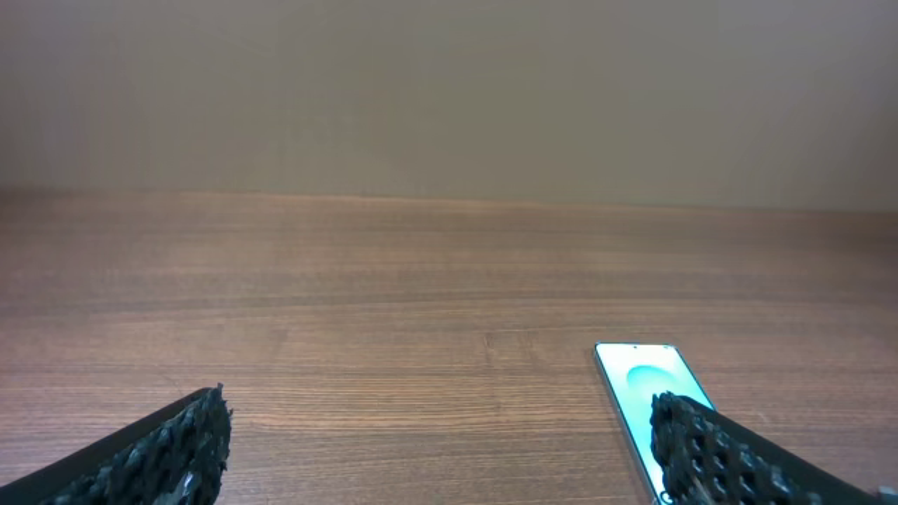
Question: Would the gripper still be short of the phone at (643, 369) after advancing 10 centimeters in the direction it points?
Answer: Yes

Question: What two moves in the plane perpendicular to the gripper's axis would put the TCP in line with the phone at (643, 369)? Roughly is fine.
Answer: Right 15 centimeters; down 17 centimeters

